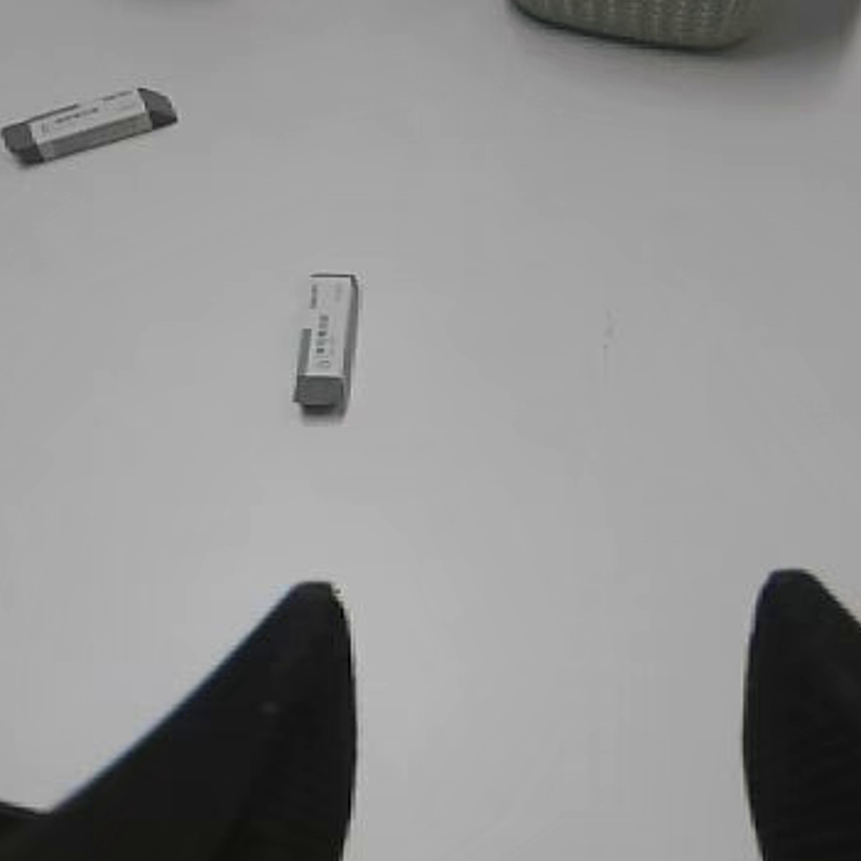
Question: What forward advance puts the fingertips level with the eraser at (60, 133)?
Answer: Roughly 14.8in.

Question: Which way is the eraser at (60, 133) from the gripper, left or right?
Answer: Left, no doubt.

